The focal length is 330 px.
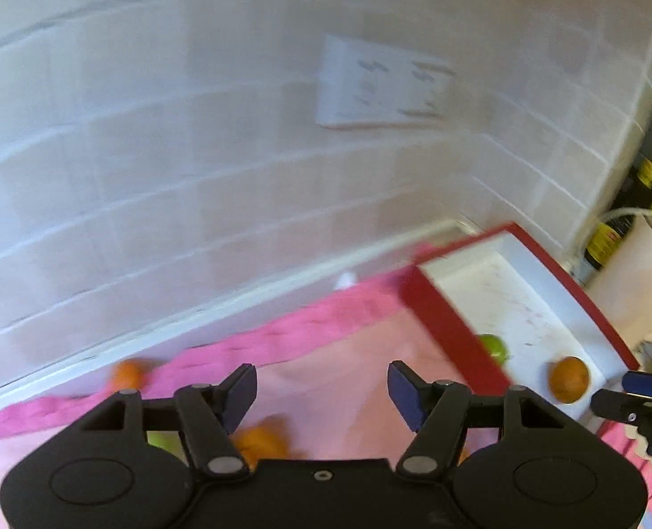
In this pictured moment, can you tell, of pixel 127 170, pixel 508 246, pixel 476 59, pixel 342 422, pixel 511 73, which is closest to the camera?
pixel 127 170

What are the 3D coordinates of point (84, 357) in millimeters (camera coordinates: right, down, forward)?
(-261, 95, 278)

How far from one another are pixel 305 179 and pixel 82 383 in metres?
0.33

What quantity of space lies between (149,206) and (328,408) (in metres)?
0.25

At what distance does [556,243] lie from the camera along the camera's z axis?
0.41 meters

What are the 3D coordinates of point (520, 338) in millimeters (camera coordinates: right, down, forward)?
(261, 95, 381)

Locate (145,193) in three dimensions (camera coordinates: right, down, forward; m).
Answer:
(-0.143, -0.059, 0.234)

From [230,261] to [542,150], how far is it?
44.2cm

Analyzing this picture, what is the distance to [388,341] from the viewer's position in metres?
0.36

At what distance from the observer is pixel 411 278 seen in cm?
38.3

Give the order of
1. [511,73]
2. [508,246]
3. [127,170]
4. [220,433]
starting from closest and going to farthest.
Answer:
[220,433], [127,170], [511,73], [508,246]

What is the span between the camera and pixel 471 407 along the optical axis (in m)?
0.09

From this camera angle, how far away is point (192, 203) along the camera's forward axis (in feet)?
0.88

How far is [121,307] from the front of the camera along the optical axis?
28.2 centimetres

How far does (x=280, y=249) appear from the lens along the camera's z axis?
36.6 centimetres

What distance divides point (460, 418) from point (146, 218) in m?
0.27

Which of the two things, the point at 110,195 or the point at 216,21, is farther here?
the point at 110,195

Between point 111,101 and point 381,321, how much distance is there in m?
0.35

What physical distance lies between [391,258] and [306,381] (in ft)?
0.78

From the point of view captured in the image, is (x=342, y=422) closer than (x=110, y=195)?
No

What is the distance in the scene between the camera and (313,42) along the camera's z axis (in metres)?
0.23

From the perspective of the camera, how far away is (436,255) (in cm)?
39.6
